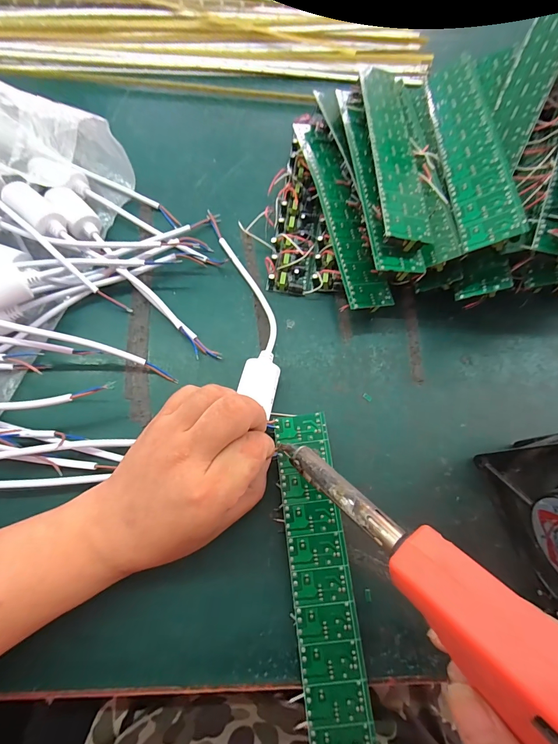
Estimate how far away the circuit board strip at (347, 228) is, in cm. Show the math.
Opposite edges: (306, 123), (370, 309)
Real size ~ 17.3 cm
Size in the image = sqrt((370 - 306)**2 + (309 - 123)**2) = 197 px
Focal length ~ 340 px
Depth = focal length * real size / size in the image = 340 * 17.3 / 197 = 29.9 cm
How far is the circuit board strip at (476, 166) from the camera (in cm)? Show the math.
Opposite edges: (447, 67), (497, 243)
Real size ~ 14.4 cm
Size in the image = sqrt((497 - 447)**2 + (243 - 67)**2) = 183 px
Depth = focal length * real size / size in the image = 340 * 14.4 / 183 = 26.8 cm
